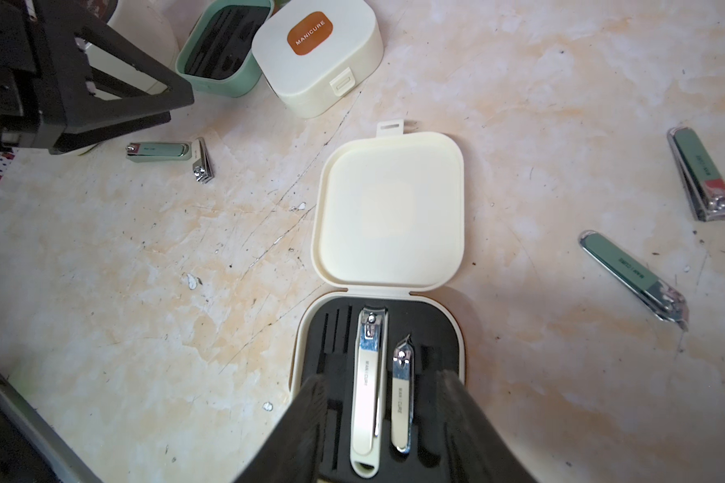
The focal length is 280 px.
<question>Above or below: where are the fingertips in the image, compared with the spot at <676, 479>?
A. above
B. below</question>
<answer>A. above</answer>
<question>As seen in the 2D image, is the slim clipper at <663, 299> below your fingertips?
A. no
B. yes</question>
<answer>A. no</answer>
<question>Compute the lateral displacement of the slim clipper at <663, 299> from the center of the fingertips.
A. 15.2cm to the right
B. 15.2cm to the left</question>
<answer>A. 15.2cm to the right</answer>
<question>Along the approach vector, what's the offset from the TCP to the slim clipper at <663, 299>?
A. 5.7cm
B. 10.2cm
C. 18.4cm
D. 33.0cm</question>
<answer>A. 5.7cm</answer>
